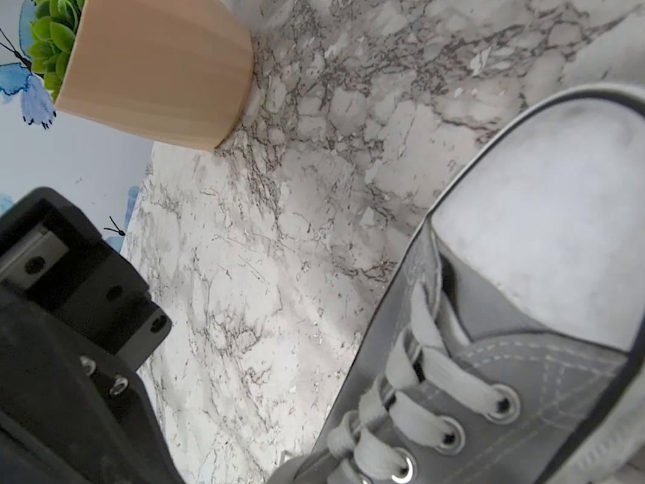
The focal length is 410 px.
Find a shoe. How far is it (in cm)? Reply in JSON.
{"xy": [538, 337], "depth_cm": 9.8}
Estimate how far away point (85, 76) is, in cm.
27.3
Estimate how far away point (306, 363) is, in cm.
23.1
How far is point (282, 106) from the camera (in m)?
0.302
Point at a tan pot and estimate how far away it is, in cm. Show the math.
Position in the image: (157, 78)
Edges: (80, 19), (252, 66)
Apparent span = sqrt((252 - 80)^2 + (66 - 19)^2) = 178 px
Actual span: about 12.6 cm
Distance = focal length * actual span / apparent span = 410 * 12.6 / 178 = 29.0 cm
